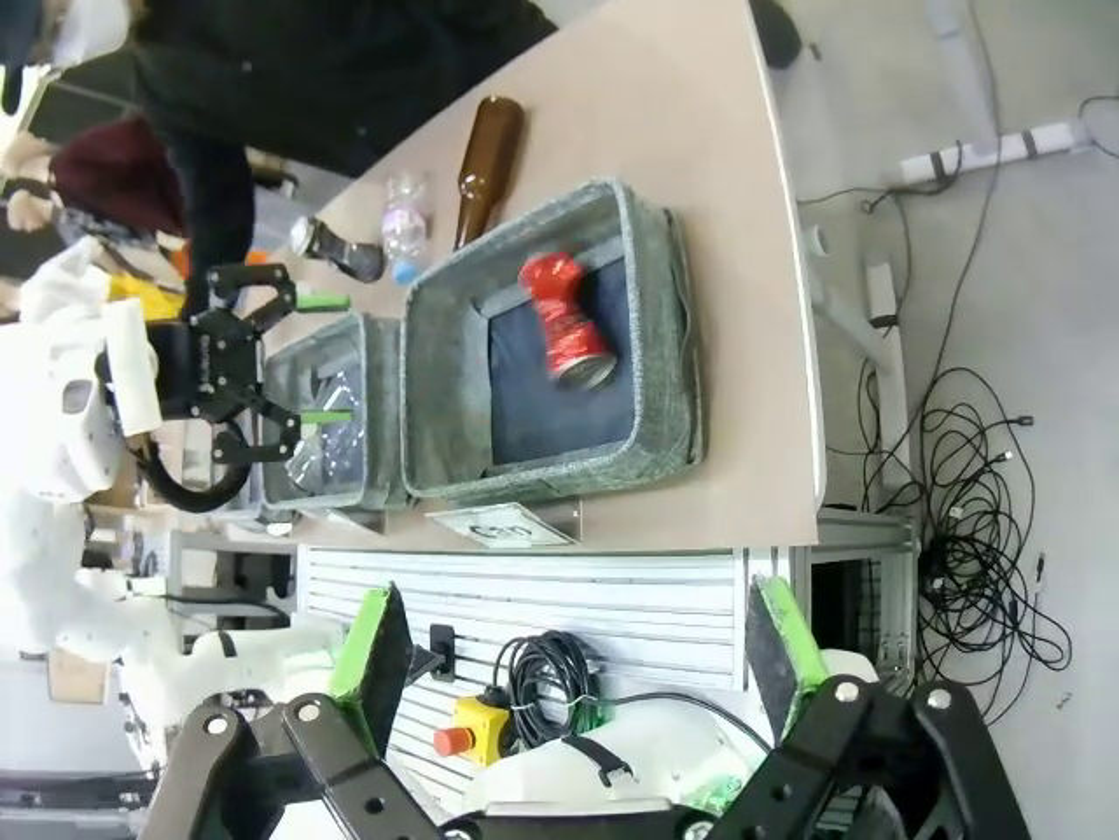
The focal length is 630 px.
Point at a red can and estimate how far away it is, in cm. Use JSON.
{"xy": [581, 359], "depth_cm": 51.0}
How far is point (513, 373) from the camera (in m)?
0.62
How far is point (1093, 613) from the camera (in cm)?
91.4
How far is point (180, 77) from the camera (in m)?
0.66
